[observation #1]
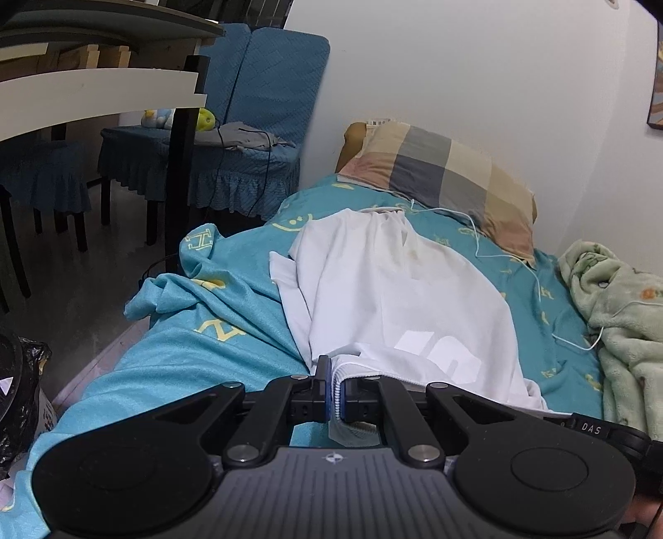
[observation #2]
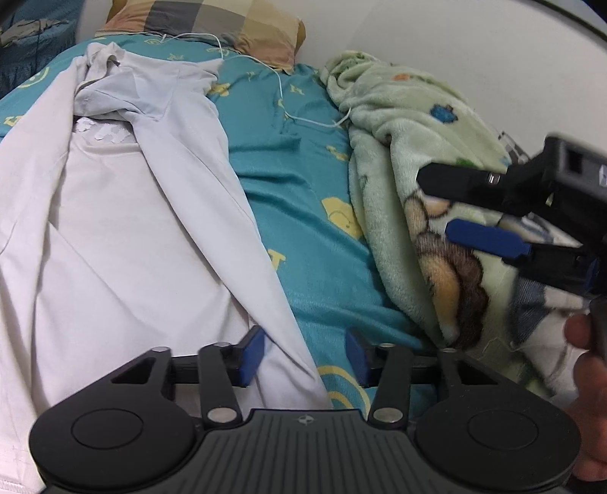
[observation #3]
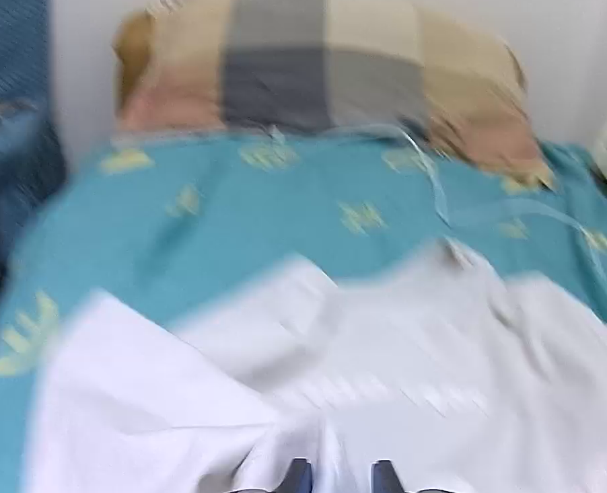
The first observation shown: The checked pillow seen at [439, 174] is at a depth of 96 cm.
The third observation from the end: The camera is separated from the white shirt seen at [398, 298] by 34 cm.
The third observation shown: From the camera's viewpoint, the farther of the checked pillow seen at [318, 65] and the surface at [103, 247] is the checked pillow seen at [318, 65].
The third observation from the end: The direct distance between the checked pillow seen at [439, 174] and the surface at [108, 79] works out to 97 cm.
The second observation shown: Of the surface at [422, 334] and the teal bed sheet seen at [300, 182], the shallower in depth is the surface at [422, 334].
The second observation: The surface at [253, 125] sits 42 cm from the camera.
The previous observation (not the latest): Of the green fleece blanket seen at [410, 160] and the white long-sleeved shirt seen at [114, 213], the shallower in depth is the white long-sleeved shirt.
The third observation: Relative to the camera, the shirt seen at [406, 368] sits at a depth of 32 cm.
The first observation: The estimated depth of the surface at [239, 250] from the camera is 46 cm.
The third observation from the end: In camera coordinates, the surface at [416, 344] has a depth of 29 cm.
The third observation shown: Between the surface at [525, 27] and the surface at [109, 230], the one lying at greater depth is the surface at [525, 27].
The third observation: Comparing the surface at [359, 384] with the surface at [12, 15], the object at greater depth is the surface at [12, 15].
